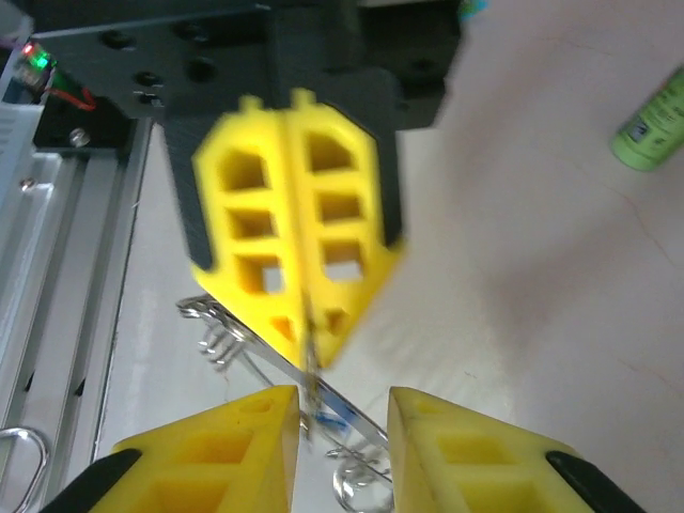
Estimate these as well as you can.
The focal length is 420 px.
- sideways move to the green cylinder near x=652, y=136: 263 millimeters to the right
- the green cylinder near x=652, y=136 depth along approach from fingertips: 298 millimeters
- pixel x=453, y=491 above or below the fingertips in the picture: below
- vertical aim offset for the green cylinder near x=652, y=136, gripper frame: 4 millimeters up
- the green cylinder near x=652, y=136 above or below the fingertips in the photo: above
